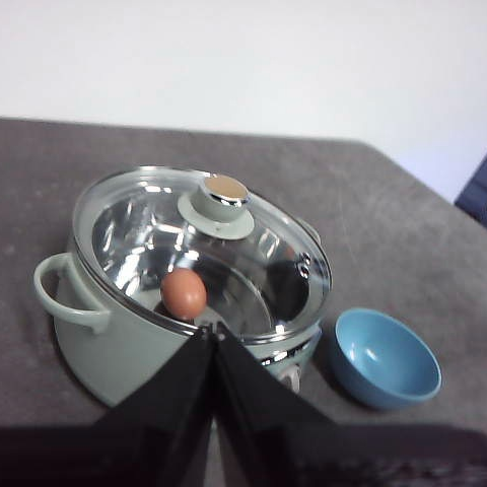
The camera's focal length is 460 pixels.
Q: If the jaws kept going straight ahead, would they pass within 5 cm of the smooth brown egg at pixel (183,292)? Return a boolean.
A: false
Q: How far is the smooth brown egg at pixel (183,292) in front of your fingers, counting only the gripper's forward direction?
A: Still 27.6 cm.
